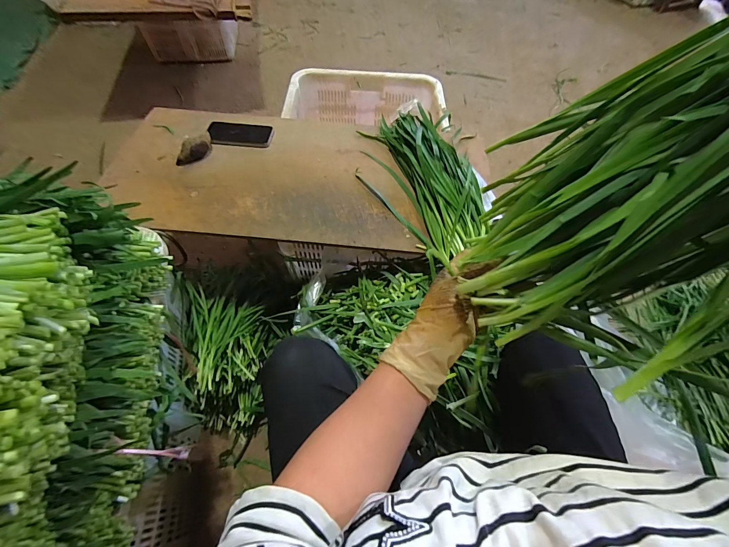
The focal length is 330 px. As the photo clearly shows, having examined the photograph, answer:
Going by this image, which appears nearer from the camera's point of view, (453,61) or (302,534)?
(302,534)

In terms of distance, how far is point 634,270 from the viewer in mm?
244

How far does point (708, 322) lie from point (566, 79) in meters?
1.998

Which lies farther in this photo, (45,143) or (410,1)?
(410,1)

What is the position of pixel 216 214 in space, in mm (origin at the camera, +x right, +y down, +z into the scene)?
(-308, -123, 684)

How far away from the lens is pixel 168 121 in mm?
828

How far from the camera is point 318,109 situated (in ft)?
3.681

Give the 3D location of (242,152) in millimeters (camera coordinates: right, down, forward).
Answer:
(-293, -291, 791)

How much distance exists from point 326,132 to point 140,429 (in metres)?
0.729

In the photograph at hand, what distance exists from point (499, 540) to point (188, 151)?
2.781 feet

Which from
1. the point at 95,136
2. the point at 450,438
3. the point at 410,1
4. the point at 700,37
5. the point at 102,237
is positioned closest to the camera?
the point at 700,37

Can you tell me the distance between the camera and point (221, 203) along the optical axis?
70.4 cm

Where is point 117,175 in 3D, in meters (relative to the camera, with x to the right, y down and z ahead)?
(-0.555, -0.219, 0.737)

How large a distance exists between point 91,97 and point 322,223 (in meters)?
1.672

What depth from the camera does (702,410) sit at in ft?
2.744

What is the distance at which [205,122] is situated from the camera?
864 mm

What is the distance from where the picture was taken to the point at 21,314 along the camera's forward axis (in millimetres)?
224

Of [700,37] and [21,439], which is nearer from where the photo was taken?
[21,439]

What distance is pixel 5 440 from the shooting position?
188 mm

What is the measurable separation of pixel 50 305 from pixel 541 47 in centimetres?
246.9

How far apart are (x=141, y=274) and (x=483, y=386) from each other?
0.554m

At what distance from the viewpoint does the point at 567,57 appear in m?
1.856

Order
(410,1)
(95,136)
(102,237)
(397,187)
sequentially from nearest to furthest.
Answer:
1. (102,237)
2. (397,187)
3. (95,136)
4. (410,1)
